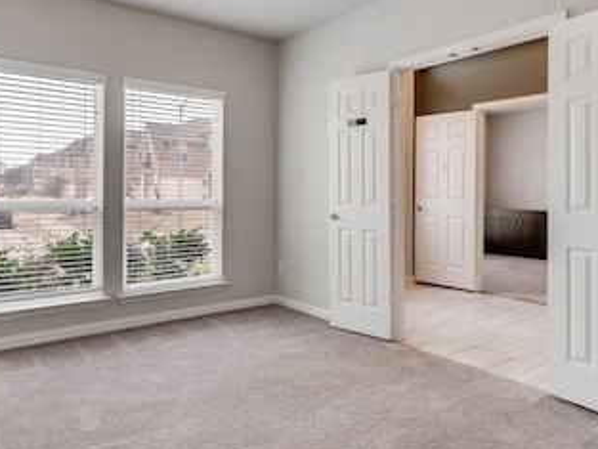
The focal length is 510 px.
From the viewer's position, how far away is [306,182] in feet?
16.3

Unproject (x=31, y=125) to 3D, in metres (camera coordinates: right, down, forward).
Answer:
(-2.03, -0.78, 4.08)

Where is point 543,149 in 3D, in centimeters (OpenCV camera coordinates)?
(449, -137, 897)

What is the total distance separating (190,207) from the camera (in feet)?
16.0

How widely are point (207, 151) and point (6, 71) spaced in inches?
67.8

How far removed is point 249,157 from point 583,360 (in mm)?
3516

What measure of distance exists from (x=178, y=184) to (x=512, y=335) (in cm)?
321

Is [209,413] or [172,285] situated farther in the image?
[172,285]

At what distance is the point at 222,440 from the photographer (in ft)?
8.24

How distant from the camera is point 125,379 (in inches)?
132

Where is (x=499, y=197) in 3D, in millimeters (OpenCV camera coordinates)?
(3963, -542, 9767)

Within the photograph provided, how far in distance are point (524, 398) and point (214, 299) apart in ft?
9.90

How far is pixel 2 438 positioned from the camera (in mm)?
2617

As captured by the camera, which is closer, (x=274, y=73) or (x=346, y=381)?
(x=346, y=381)

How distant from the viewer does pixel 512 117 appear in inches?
372

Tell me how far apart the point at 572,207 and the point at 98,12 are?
388 cm

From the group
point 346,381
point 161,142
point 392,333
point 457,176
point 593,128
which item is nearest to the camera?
point 593,128

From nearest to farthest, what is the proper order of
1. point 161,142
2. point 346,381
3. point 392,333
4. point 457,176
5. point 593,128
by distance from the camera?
point 593,128 → point 346,381 → point 392,333 → point 161,142 → point 457,176

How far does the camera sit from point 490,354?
12.0 feet

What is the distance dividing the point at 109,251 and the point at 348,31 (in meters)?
2.77

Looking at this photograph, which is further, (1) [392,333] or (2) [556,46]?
(1) [392,333]

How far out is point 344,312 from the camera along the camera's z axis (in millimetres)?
4359

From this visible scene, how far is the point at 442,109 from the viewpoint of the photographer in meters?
6.49
